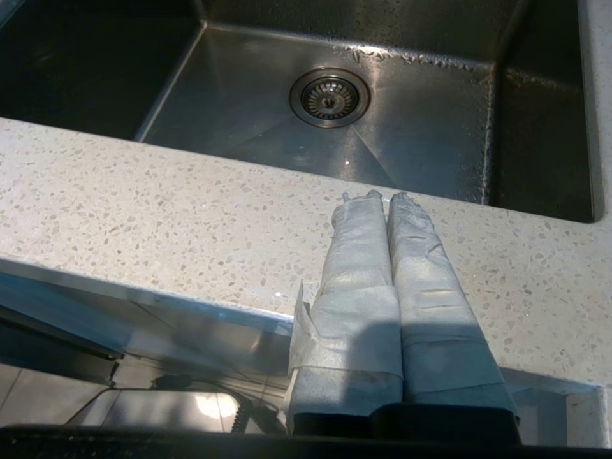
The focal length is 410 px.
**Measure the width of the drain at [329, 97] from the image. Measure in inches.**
4.5 inches

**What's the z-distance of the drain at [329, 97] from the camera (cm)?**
59.9 centimeters

